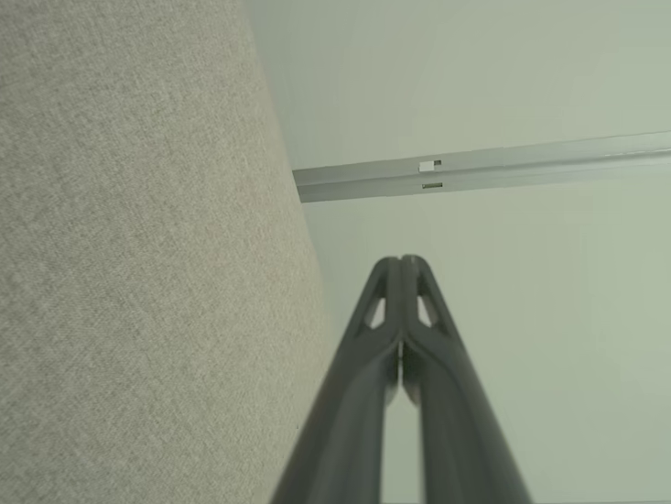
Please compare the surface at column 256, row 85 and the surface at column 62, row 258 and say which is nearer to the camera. The surface at column 62, row 258.
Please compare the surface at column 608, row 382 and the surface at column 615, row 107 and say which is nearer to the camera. The surface at column 615, row 107.
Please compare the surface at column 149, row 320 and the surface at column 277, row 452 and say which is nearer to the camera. The surface at column 149, row 320.
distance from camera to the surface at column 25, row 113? Approx. 0.164 m.
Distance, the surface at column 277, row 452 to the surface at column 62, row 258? Approx. 0.223 m.
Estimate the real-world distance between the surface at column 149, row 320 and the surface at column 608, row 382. Approx. 0.939 m.
